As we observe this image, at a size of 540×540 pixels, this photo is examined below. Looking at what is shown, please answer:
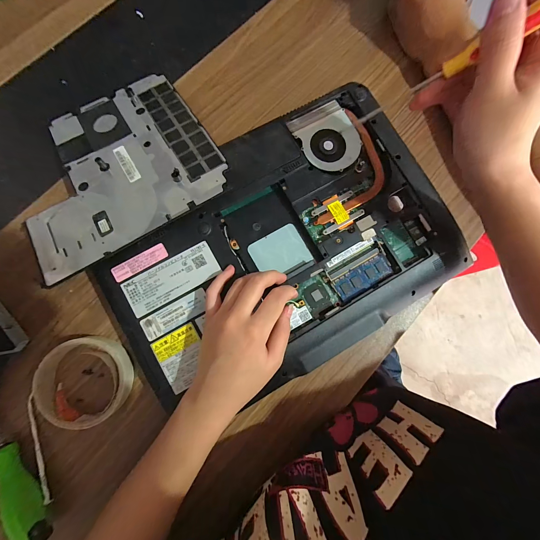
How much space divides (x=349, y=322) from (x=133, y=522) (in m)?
0.254

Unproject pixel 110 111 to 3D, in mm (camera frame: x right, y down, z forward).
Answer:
(-197, -195, 306)

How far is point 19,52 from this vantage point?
32.1 cm

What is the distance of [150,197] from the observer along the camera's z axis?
0.264 metres

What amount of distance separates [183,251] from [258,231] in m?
0.084

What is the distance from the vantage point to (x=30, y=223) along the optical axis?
25.4cm

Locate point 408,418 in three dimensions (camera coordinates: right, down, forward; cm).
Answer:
(14.0, 14.9, 25.1)

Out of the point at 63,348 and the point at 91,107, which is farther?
the point at 91,107

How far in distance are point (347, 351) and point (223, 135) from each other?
30.6cm

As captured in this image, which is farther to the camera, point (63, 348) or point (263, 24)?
point (263, 24)

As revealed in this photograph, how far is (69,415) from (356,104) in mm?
472

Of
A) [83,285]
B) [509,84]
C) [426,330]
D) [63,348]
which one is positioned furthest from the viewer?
[426,330]

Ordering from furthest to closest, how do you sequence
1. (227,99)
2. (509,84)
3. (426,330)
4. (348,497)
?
(426,330) > (227,99) > (348,497) > (509,84)

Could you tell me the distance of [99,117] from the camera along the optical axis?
304 mm

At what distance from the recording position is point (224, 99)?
1.072 feet

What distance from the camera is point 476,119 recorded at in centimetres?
19.1

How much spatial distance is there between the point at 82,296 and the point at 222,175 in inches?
8.29

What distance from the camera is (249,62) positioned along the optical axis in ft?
1.106

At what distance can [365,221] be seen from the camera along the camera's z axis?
0.925 ft

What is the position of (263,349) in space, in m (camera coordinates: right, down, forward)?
(-0.005, 0.068, 0.212)

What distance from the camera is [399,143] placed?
11.74 inches

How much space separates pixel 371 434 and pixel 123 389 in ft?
0.849

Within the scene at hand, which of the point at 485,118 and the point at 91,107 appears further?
the point at 91,107
